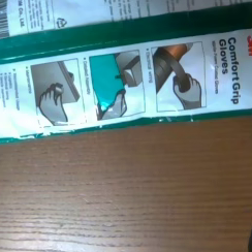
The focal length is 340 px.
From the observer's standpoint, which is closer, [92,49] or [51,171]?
[92,49]

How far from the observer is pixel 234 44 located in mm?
266

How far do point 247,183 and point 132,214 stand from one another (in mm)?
95

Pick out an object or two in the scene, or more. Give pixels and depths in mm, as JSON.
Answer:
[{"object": "green glove packet", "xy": [129, 43], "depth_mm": 262}]

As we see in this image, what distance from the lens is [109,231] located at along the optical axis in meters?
0.29

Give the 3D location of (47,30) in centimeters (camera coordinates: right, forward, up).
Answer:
(-6.3, 26.1, 7.7)

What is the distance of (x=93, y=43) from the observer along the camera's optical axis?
0.26 m

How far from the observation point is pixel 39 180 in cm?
28.3

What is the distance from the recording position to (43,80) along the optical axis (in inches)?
10.28

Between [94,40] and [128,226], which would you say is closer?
[94,40]

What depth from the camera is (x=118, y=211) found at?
285mm

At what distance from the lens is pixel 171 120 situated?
271 mm

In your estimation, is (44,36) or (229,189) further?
(229,189)

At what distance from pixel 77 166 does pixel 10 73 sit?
0.10 m

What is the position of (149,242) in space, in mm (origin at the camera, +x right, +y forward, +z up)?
(18, 287, -97)

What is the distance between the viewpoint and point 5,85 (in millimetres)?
262

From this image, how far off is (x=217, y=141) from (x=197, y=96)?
0.141 feet

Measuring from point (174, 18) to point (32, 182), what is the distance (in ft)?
0.58
